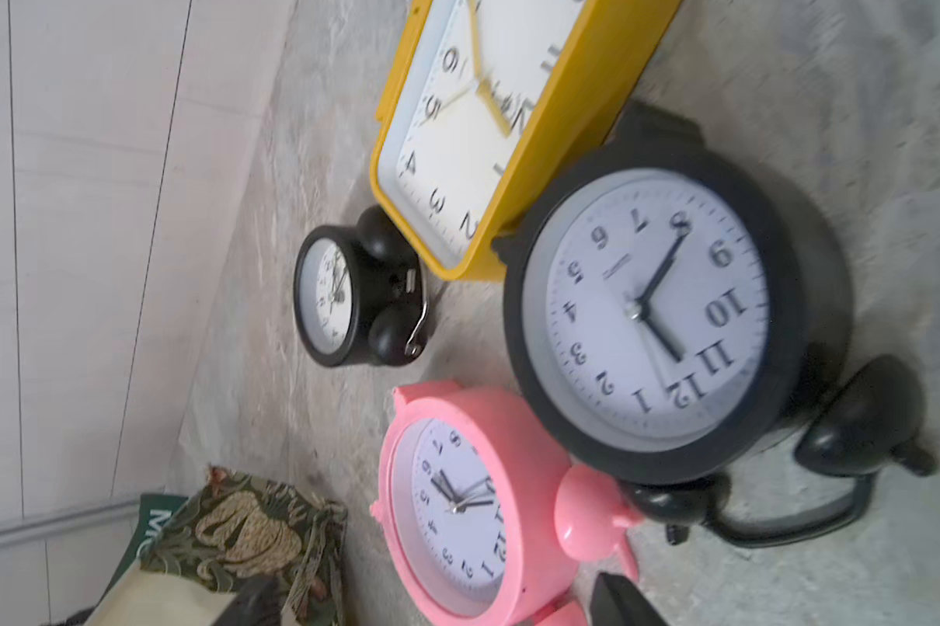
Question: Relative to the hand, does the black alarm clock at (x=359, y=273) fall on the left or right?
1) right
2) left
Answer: 2)

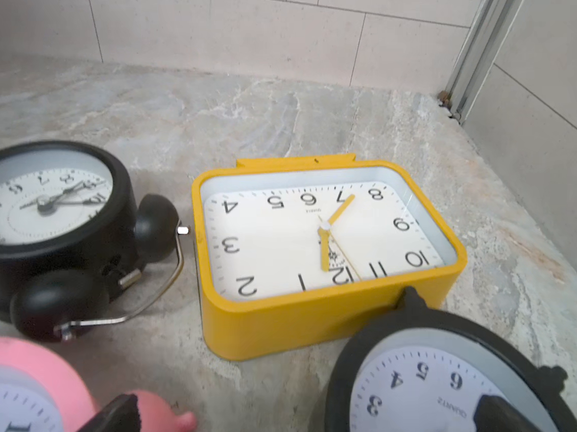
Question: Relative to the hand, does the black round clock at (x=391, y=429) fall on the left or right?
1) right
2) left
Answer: 1)

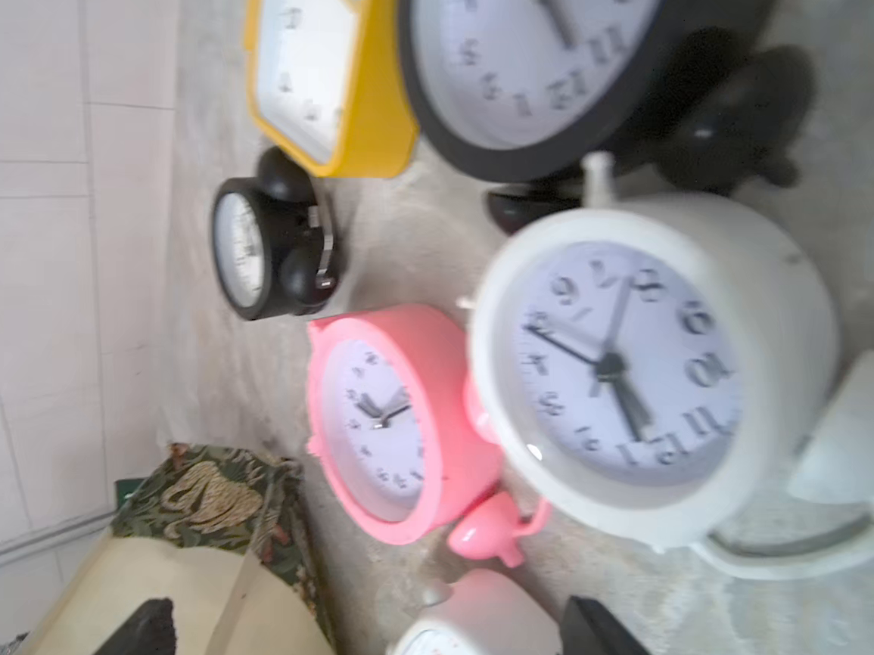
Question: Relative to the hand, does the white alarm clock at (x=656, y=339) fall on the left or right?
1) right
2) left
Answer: 1)

